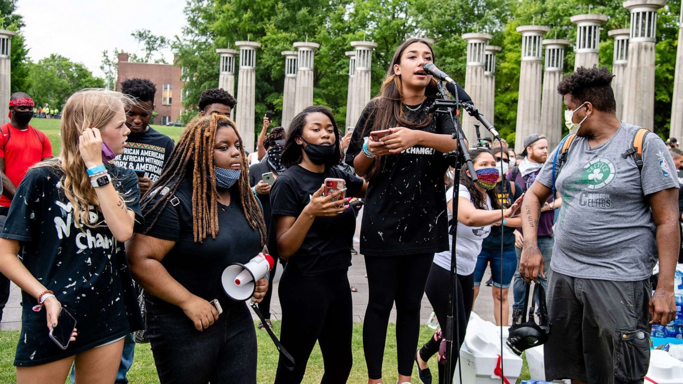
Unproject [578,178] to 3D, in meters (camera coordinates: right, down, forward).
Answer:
(1.55, -0.09, 4.24)

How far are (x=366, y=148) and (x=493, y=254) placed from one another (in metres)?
3.96

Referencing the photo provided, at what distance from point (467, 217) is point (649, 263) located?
1368 millimetres

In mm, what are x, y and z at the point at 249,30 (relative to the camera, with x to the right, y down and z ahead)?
(-6427, -11265, 45031)

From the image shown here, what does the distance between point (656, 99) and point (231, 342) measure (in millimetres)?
36526

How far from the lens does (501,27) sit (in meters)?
44.2

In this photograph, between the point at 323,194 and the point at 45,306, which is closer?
the point at 45,306

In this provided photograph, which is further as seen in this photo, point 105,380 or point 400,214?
point 400,214

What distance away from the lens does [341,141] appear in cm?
484

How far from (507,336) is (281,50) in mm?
39337

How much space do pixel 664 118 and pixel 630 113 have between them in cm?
1658

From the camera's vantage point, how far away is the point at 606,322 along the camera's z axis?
4.11 metres

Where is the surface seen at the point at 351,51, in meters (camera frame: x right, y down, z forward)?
(0.51, -7.44, 34.38)

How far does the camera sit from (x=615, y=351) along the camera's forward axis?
4070 mm

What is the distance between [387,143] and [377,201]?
59 centimetres

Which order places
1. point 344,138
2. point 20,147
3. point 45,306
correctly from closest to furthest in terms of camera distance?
point 45,306, point 344,138, point 20,147

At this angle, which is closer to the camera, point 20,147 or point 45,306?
point 45,306

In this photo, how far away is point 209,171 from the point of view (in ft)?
11.4

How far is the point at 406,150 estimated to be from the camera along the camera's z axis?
167 inches

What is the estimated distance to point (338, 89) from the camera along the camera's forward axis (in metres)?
45.1

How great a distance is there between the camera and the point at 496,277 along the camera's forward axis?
25.0ft

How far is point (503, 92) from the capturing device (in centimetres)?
4269

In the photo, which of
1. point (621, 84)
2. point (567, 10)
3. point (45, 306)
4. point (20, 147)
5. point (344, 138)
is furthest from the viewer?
point (567, 10)
